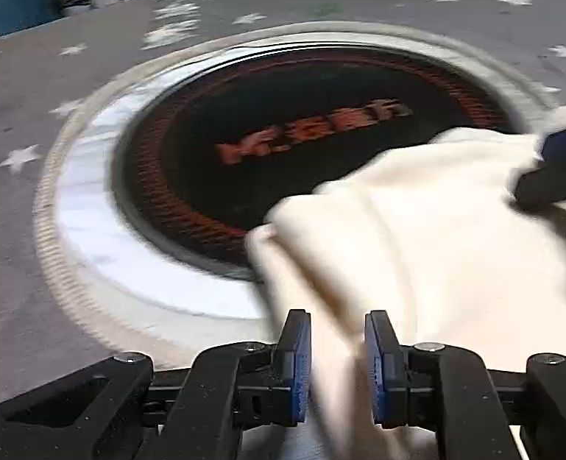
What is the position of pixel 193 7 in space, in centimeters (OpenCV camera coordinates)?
(-8.8, -21.0, 48.8)

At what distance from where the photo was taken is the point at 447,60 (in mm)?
363

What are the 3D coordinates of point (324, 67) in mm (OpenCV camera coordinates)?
(28, -113, 368)

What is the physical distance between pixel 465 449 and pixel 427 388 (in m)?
0.031

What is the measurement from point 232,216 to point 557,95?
0.717 ft

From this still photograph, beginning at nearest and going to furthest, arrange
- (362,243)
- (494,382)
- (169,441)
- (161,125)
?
1. (169,441)
2. (494,382)
3. (362,243)
4. (161,125)

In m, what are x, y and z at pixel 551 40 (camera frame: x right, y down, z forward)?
(0.209, -0.148, 0.373)

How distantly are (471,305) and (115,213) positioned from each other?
0.175 m

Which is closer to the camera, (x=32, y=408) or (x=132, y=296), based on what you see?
(x=32, y=408)

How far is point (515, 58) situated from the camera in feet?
1.152

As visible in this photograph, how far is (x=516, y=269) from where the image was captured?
19.3cm

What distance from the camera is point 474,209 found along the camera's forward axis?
0.217m

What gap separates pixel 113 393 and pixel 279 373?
0.034 metres

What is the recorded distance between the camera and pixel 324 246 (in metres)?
0.198

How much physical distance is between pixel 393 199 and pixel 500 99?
14.7 centimetres

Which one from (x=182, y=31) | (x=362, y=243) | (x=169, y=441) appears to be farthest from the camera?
(x=182, y=31)

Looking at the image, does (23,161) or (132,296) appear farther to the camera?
(23,161)

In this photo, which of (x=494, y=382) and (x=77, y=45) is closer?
(x=494, y=382)

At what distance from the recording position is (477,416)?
0.076m

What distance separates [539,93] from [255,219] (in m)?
0.203

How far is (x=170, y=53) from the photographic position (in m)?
0.406

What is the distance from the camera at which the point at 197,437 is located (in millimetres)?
74

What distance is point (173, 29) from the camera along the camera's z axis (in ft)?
1.470
